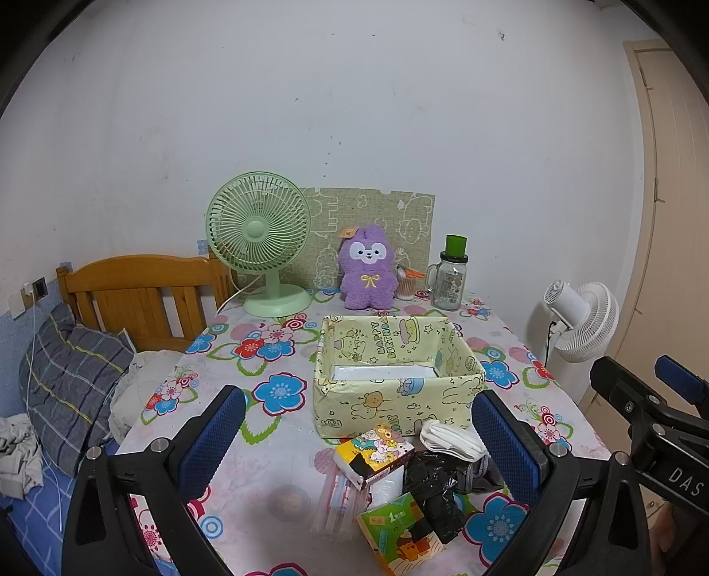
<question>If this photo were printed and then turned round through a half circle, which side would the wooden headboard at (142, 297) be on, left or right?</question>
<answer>right</answer>
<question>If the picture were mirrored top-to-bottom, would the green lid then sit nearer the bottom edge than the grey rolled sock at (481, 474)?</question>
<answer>yes</answer>
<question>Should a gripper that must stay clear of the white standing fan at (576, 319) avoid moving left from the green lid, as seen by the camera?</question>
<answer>no</answer>
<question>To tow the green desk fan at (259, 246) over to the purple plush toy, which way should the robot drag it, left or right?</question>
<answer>right</answer>
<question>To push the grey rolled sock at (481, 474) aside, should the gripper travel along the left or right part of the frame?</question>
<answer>right</answer>
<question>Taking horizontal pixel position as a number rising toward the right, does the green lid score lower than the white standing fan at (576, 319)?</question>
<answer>yes</answer>
